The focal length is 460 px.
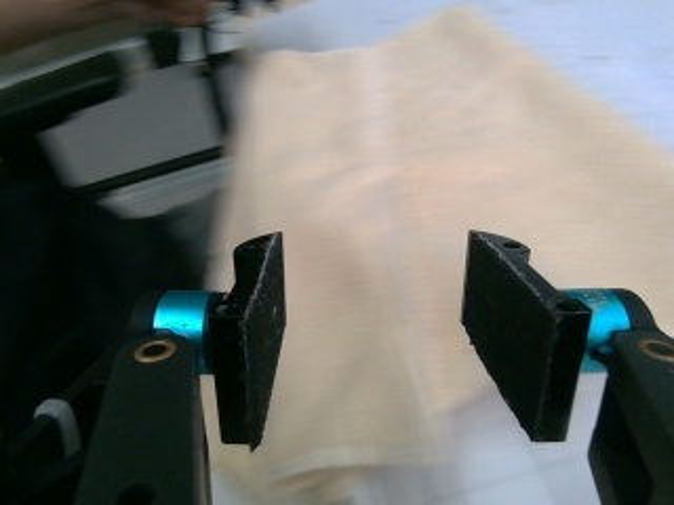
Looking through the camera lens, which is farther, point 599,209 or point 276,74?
point 276,74

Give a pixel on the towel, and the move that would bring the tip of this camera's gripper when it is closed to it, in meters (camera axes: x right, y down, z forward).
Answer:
[472,158], offset (0.081, -0.067, 0.184)

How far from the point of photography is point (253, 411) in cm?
7.8

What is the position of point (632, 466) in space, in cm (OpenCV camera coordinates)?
(4.1, 2.9, 6.3)

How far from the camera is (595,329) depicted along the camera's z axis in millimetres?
75

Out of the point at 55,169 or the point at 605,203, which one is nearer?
the point at 605,203

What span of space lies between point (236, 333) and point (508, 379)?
0.169 ft

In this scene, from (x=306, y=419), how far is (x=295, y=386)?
18mm

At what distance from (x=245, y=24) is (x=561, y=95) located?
38.3 cm

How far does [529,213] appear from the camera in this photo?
10.06 inches

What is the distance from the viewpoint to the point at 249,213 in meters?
0.297

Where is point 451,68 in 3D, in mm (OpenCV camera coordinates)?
(94, -151, 377)

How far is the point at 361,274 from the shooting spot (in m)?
0.249

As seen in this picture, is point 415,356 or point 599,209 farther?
point 599,209

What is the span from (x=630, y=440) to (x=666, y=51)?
0.379 meters

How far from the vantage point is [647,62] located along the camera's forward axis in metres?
0.331

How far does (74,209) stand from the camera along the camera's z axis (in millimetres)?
394

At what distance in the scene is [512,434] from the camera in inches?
7.06
